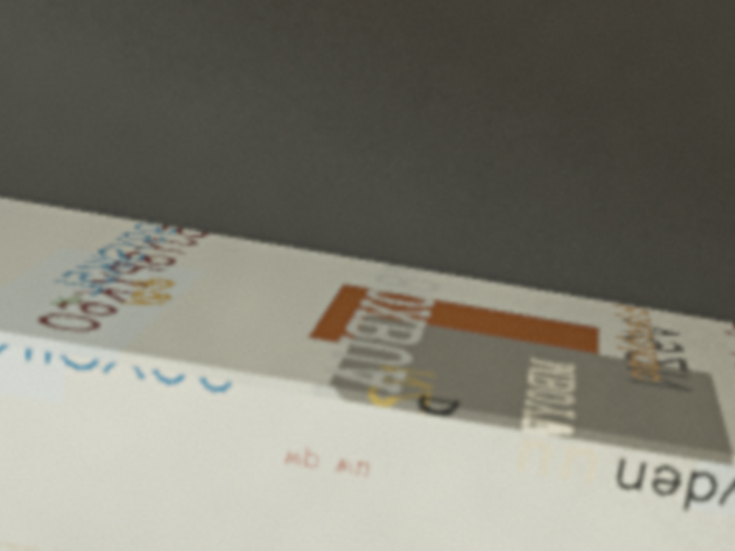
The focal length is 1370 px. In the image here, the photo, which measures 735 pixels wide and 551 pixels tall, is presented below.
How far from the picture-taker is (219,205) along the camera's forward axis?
0.170 m

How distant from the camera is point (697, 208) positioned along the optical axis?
0.161m

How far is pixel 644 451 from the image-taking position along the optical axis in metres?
0.122

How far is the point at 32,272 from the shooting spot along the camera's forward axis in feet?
0.481

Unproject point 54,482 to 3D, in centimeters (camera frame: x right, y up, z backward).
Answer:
(-2.8, -1.9, -13.1)

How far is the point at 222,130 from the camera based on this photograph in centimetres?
16.8

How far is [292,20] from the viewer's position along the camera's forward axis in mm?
163

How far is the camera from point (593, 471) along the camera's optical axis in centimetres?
12.3

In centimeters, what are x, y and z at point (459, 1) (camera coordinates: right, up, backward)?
(1.1, 3.2, -15.9)

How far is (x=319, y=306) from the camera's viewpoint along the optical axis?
5.84 inches

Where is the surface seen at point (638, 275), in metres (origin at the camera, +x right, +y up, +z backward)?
(0.033, 0.000, -0.164)

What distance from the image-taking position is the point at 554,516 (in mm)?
125
